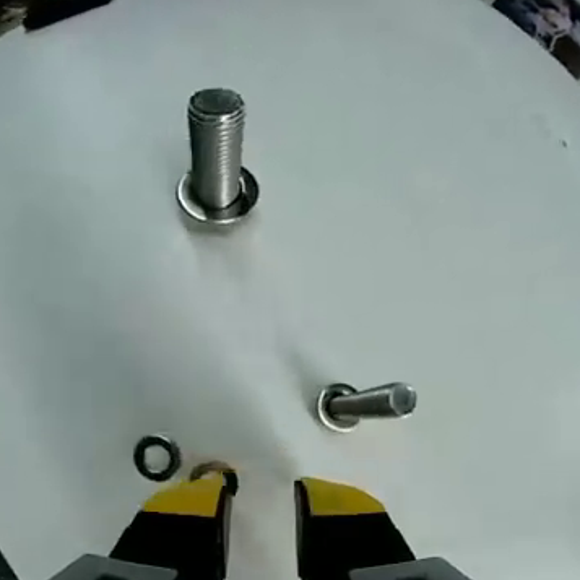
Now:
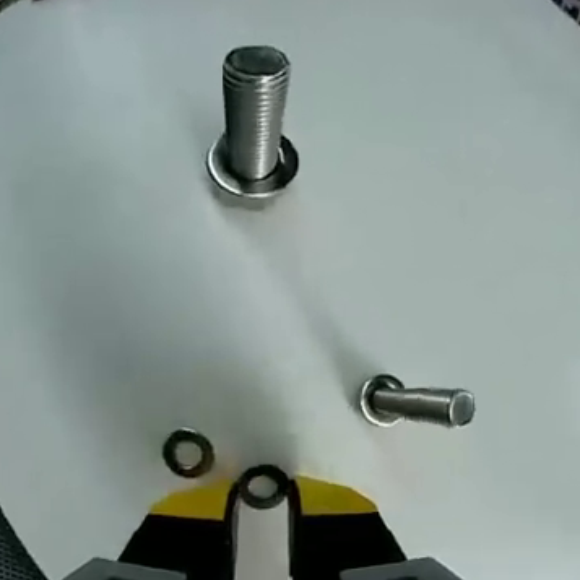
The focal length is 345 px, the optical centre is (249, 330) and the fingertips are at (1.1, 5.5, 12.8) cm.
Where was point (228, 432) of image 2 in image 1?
[194, 438]
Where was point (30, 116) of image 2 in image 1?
[15, 142]
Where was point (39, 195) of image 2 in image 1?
[22, 217]
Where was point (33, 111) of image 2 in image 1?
[18, 138]
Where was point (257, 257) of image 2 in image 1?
[222, 277]
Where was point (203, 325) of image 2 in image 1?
[171, 338]
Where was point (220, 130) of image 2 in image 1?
[187, 163]
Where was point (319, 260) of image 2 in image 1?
[278, 279]
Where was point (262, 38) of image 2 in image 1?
[230, 75]
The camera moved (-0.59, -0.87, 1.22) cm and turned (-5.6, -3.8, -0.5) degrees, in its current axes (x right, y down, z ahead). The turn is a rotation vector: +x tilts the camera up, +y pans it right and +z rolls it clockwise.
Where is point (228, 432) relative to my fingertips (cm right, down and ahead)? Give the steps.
Same point in image 1: (194, 438)
Lens distortion: small
Without the rotation = (194, 438) rotated by (5.6, 3.8, 0.5) degrees = (218, 401)
Disparity in y = 401 - 432 = -31 px
Pixels from centre = 401 - 330 = 71 px
Depth = (focal length * move down - pixels from centre * move ahead) / disparity = (345 * (-0.87) - 71 * 1.22) / (-31) = (-300.15 - 86.62) / (-31) = -386.77 / (-31) = 12.5 cm
Right of the camera = (x - centre x) * depth / focal length = (228 - 249) * 12.5 / 345 = -0.8 cm
Down from the camera = (y - centre y) * depth / focal length = (432 - 330) * 12.5 / 345 = 3.7 cm
From the fingertips = (right, down, depth) - fingertips = (-0.8, 3.7, 12.5) - (1.1, 5.5, 12.8) = (-1.9, -1.8, -0.3) cm
Is that point where the fingertips would close? maybe
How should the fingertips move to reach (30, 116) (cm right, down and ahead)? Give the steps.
Same point in image 1: (15, 142)
Lens distortion: too large to triangulate
Estimated depth ≈ 15.0 cm
Right of the camera ≈ -13.6 cm
Down from the camera ≈ -13.3 cm
From the fingertips = (right, down, depth) - fingertips = (-13.6, -13.3, 15.0) - (1.1, 5.5, 12.8) = (-14.7, -18.8, 2.2) cm
Is that point where the fingertips would close? no
